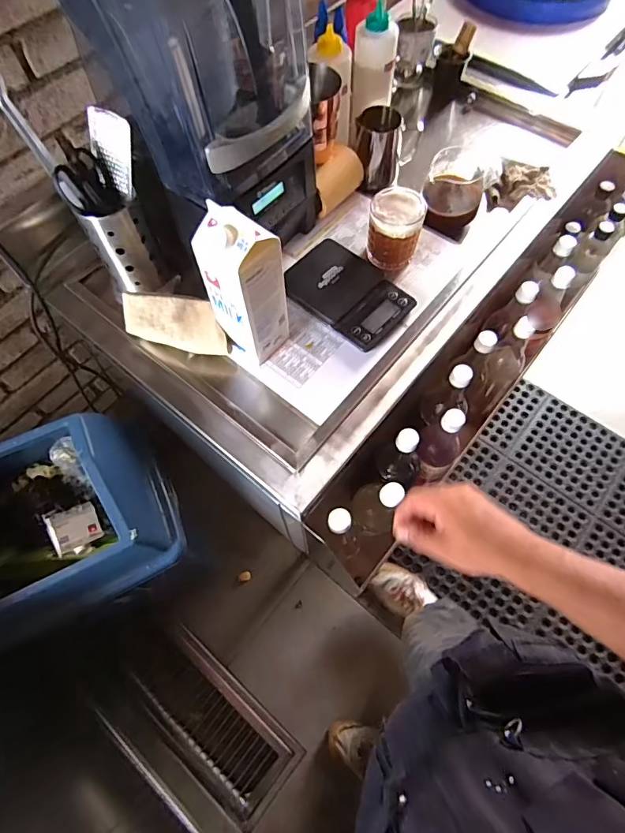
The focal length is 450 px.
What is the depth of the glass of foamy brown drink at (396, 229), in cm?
71.1
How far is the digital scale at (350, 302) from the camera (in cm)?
70.8
